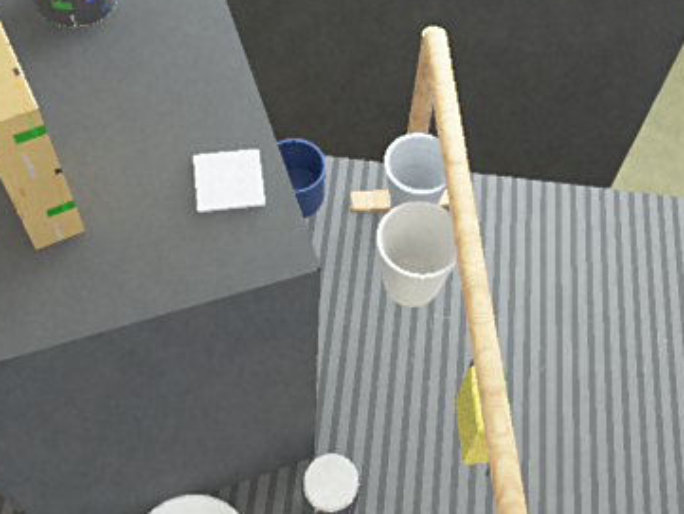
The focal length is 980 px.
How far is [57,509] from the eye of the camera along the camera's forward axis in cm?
108.8

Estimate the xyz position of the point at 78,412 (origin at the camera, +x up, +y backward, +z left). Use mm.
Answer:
(-133, -881, 226)

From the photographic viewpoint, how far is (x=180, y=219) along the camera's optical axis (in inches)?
31.89

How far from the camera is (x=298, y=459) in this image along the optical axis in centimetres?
123.8

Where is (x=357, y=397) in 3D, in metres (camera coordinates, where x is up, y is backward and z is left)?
(-0.181, -1.289, -0.021)

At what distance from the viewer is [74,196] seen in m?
0.817

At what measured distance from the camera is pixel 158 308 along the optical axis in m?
0.773

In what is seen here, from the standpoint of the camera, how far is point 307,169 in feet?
4.720

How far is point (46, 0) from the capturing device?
868 millimetres

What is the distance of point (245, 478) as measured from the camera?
123.0 centimetres

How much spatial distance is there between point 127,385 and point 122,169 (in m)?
0.186
